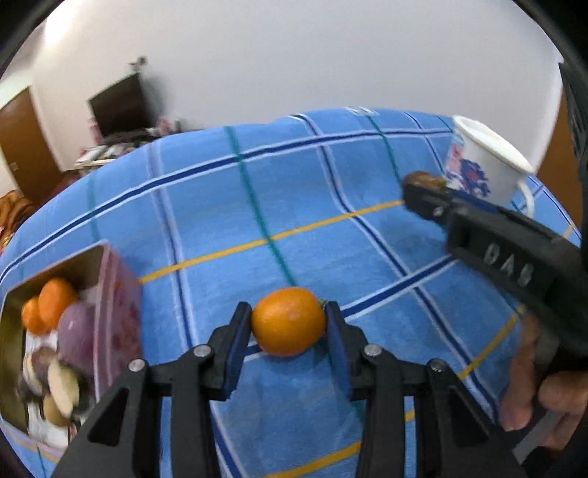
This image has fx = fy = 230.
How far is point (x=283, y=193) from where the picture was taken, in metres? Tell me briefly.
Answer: Measured from the camera, point (x=283, y=193) is 0.187 m away.
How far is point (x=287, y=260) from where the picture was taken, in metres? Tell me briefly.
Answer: Measured from the camera, point (x=287, y=260) is 0.171 m away.
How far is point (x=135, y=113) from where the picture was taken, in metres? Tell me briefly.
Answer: Measured from the camera, point (x=135, y=113) is 1.061 m away.
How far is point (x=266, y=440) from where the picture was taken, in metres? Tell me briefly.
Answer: Measured from the camera, point (x=266, y=440) is 0.092 m away.
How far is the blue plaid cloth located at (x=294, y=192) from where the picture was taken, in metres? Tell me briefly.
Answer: Measured from the camera, the blue plaid cloth located at (x=294, y=192) is 0.189 m away.
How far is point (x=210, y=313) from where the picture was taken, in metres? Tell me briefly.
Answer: Measured from the camera, point (x=210, y=313) is 0.145 m away.
